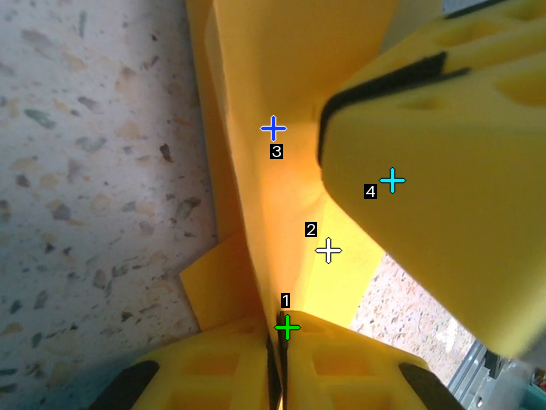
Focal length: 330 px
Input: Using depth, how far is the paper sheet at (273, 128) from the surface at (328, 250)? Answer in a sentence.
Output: My estimate is 4.6 centimetres.
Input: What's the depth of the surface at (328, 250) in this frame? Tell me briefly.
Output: Roughly 10.5 centimetres from the viewpoint.
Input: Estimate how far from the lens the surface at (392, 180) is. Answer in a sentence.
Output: Its depth is about 4.7 centimetres.
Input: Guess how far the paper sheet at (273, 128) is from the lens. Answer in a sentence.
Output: Its depth is about 7.7 centimetres.
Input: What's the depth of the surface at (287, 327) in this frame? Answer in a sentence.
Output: It's 7.8 centimetres away.
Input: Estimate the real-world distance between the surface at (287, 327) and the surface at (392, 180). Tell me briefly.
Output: Just about 4.7 centimetres.
